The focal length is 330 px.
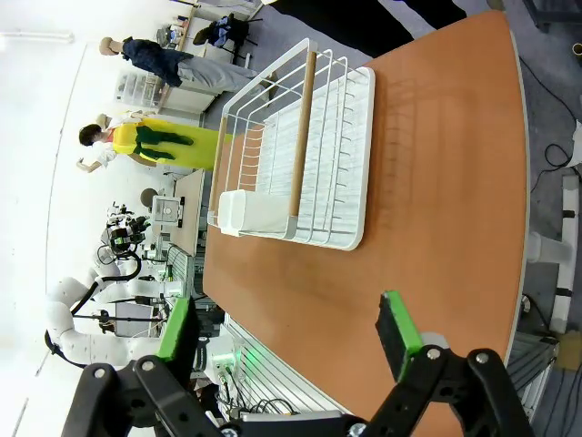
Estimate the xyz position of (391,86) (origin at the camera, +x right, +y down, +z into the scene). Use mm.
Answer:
(162, -225, 485)

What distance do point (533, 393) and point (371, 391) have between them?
69.9 centimetres

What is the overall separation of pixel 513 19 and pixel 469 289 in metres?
1.39

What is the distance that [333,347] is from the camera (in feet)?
1.79

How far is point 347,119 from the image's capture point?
1.894ft

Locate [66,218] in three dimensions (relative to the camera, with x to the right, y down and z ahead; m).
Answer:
(-2.761, -0.084, 3.388)

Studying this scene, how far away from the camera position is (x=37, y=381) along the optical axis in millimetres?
2754

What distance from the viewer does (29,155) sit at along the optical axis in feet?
10.08

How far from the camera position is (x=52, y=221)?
3286 millimetres

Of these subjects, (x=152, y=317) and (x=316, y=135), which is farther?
(x=152, y=317)

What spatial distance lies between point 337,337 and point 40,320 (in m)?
4.28

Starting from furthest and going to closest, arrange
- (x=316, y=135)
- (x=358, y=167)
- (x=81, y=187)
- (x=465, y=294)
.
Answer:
(x=81, y=187), (x=316, y=135), (x=358, y=167), (x=465, y=294)

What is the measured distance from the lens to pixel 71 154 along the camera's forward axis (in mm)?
3387

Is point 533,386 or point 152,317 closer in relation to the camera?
point 533,386

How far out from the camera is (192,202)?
2711mm

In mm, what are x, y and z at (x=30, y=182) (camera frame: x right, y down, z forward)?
(-3202, -519, 3107)

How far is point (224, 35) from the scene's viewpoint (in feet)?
11.21

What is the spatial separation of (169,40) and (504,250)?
4266 mm

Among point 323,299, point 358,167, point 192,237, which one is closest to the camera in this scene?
point 358,167

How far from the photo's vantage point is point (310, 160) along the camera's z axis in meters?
0.68

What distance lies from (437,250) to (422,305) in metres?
0.07

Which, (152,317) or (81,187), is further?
(81,187)

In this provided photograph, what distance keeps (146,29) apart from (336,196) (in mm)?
4358
